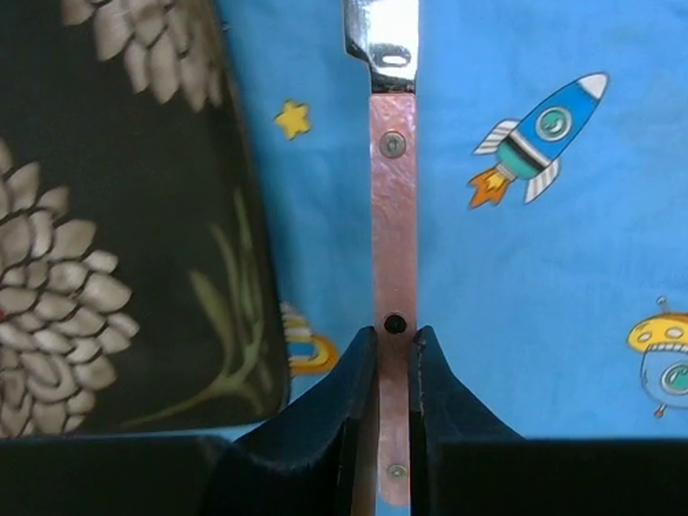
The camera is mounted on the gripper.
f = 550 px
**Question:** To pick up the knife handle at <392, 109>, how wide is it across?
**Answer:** 1.1 cm

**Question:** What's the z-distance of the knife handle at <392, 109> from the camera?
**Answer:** 12.8 cm

